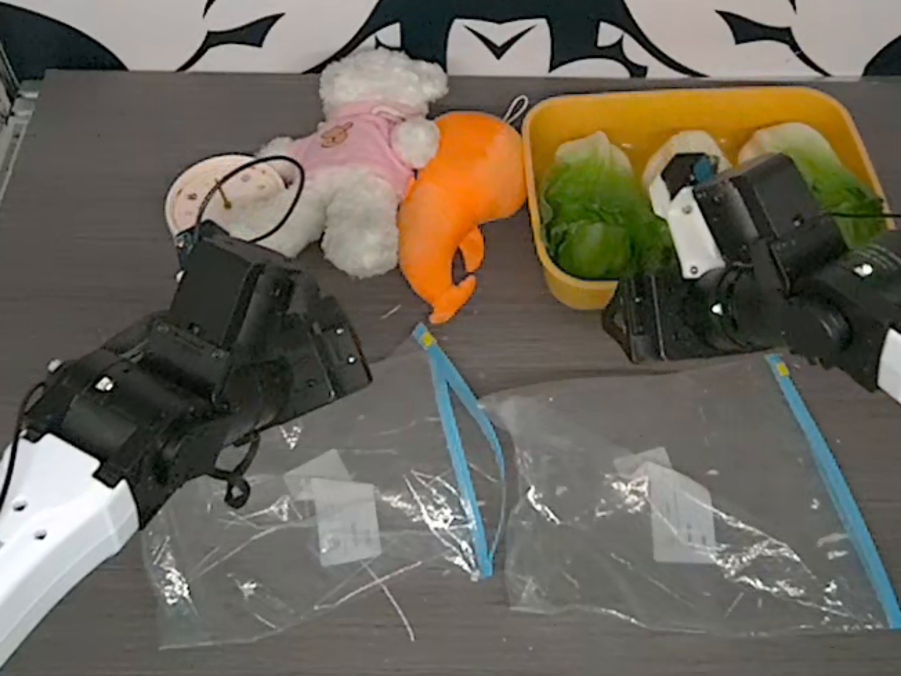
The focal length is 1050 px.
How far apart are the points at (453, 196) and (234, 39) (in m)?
0.365
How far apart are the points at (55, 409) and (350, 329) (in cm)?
23.0
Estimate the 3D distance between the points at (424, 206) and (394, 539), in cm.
32.7
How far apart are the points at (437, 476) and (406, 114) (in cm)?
39.9
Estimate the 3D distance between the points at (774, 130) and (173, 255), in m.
0.642
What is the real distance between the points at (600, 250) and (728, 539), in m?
0.289
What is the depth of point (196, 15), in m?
1.202
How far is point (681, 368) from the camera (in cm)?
99.4
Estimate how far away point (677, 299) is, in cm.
74.0
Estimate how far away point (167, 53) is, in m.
1.241
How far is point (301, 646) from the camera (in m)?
0.832
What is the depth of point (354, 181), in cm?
102.0
